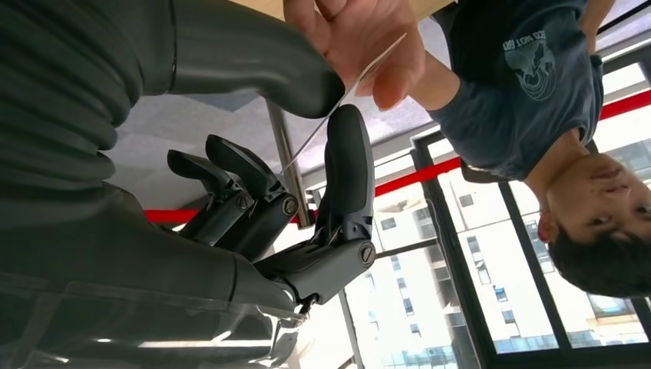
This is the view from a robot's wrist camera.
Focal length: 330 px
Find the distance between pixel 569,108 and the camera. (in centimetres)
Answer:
about 56.6 centimetres
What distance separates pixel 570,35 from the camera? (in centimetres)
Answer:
about 56.5 centimetres
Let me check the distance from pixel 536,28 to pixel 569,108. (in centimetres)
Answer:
about 15.0 centimetres
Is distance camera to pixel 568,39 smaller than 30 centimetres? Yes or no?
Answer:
no
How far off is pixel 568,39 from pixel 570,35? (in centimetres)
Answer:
about 0.8 centimetres
